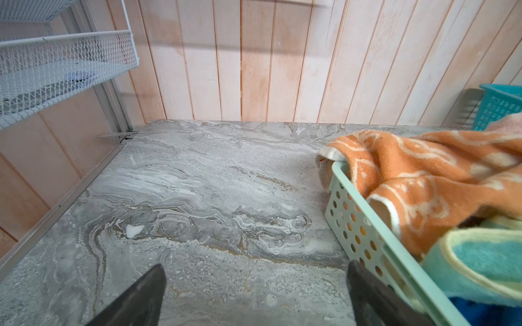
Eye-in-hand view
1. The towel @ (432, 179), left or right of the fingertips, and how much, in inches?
Right 6.4 inches
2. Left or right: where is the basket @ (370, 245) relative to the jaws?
Right
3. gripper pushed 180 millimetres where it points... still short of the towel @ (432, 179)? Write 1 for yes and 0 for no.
0
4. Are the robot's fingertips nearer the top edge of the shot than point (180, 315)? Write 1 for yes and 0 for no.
1
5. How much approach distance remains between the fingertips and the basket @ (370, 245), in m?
0.054 metres
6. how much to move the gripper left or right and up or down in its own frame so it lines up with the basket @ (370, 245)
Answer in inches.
Right 4.1 inches and down 1.7 inches
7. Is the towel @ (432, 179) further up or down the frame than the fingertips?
Up
